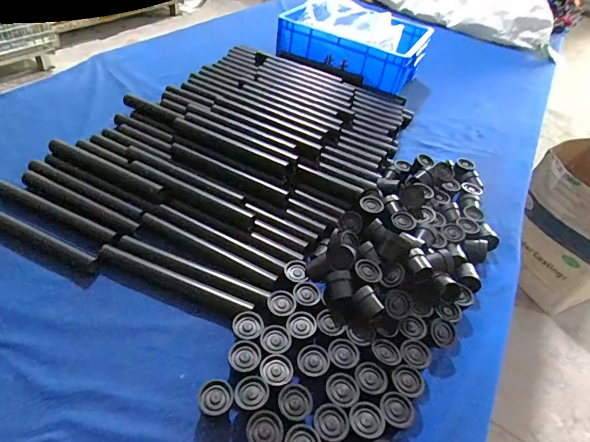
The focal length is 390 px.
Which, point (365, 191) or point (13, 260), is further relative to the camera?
point (365, 191)

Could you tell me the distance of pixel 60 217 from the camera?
528 mm

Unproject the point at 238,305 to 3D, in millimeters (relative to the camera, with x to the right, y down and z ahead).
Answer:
(-71, 105, 476)

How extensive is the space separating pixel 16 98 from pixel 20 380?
0.593 metres

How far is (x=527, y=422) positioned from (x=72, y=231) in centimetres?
127.8

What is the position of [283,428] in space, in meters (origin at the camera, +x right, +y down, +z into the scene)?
(-0.011, 0.202, 0.373)

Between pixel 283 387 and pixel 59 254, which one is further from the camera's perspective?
pixel 59 254

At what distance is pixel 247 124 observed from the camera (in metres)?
0.673

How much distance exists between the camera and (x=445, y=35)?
1256 mm

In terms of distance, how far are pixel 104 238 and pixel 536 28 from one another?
1.315m

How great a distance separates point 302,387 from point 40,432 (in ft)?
0.855

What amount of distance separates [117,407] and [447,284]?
1.342 feet

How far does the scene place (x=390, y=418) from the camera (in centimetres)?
39.5

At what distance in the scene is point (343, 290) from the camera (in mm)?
471

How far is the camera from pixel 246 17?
1159 mm

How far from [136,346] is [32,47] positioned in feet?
6.813

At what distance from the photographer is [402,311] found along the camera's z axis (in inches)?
18.71

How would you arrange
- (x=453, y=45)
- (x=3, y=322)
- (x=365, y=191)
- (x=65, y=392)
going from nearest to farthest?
(x=65, y=392)
(x=3, y=322)
(x=365, y=191)
(x=453, y=45)

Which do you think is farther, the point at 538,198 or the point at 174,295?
the point at 538,198

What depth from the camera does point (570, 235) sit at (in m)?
1.233

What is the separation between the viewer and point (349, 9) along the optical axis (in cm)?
100.3

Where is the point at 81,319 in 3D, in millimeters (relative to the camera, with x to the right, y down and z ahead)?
(-255, 118, 451)

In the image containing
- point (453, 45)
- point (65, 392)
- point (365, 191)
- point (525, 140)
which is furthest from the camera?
point (453, 45)
